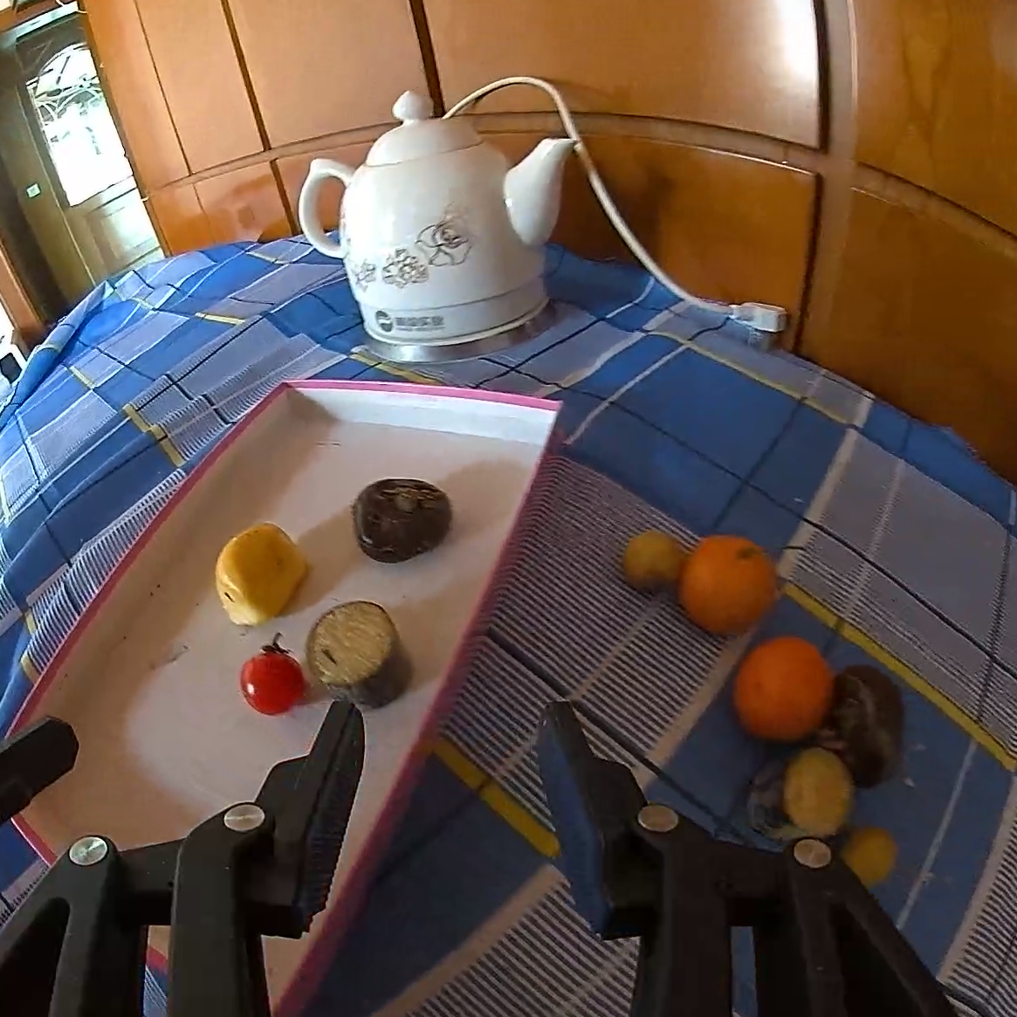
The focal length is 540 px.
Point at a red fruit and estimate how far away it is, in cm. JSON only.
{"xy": [269, 681], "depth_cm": 19.5}
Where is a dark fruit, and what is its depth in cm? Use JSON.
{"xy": [400, 516], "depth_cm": 23.6}
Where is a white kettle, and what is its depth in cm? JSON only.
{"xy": [443, 228], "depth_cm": 28.9}
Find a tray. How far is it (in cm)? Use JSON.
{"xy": [143, 677], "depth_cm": 23.1}
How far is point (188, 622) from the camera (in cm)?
24.8
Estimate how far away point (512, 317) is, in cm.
35.3
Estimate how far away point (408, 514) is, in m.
0.236
